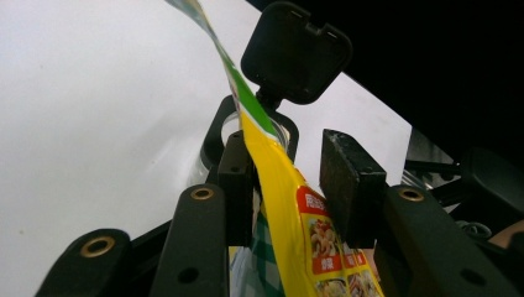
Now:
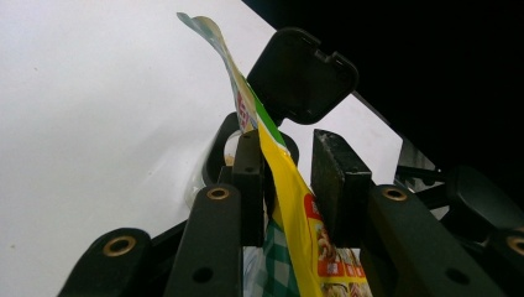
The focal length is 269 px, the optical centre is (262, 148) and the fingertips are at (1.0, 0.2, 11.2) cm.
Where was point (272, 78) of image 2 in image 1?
[266, 57]
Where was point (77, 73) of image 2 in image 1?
[80, 70]
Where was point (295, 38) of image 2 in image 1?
[285, 13]
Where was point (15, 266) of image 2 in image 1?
[24, 251]
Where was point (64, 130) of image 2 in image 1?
[69, 123]
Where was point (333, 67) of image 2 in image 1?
[325, 40]
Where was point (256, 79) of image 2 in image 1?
[250, 60]
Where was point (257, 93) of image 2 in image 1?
[252, 77]
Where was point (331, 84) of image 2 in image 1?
[326, 59]
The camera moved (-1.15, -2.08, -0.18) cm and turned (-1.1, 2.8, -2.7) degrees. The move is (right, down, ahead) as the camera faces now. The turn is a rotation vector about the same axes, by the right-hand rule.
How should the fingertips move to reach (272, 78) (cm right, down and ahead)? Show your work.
In image 1: (266, 57)
Lens distortion: small
Corrected for the turn = (266, 57) rotated by (1.1, -2.8, 2.7) degrees = (257, 51)
Parallax in y = 51 − 78 = -27 px
Pixels from centre = 51 − 148 = -97 px
Depth = (focal length × move down − pixels from centre × move ahead) / parallax = (269 × (-2.08) − (-97) × (-0.18)) / (-27) = (-559.52 − 17.46) / (-27) = -576.98 / (-27) = 21.4 cm
Right of the camera = (x − centre x) × depth / focal length = (272 − 262) × 21.4 / 269 = 0.8 cm
Down from the camera = (y − centre y) × depth / focal length = (78 − 148) × 21.4 / 269 = -5.6 cm
Offset = (right, down, depth) − fingertips = (0.8, -5.6, 21.4) − (1.0, 0.2, 11.2) = (-0.2, -5.8, 10.2) cm
Between the fingers? no
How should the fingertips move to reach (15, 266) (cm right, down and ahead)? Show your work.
In image 1: (24, 251)
Lens distortion: small
Corrected for the turn = (24, 251) rotated by (1.1, -2.8, 2.7) degrees = (-3, 238)
Parallax in y = 238 − 266 = -28 px
Pixels from centre = 238 − 148 = 90 px
Depth = (focal length × move down − pixels from centre × move ahead) / parallax = (269 × (-2.08) − 90 × (-0.18)) / (-28) = (-559.52 − (-16.2)) / (-28) = -543.32 / (-28) = 19.4 cm
Right of the camera = (x − centre x) × depth / focal length = (15 − 262) × 19.4 / 269 = -17.8 cm
Down from the camera = (y − centre y) × depth / focal length = (266 − 148) × 19.4 / 269 = 8.5 cm
Offset = (right, down, depth) − fingertips = (-17.8, 8.5, 19.4) − (1.0, 0.2, 11.2) = (-18.8, 8.3, 8.2) cm
Between the fingers? no
